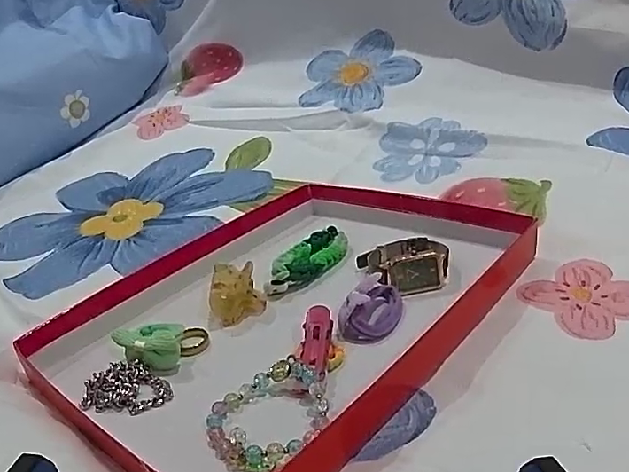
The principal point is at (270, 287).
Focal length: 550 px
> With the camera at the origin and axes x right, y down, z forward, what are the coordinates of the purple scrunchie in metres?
0.051, 0.005, 0.313
